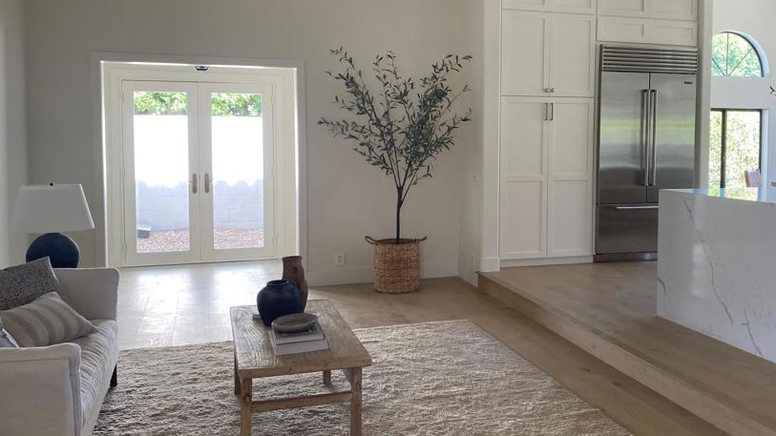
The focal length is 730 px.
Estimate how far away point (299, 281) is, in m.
3.726
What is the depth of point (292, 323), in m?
3.397
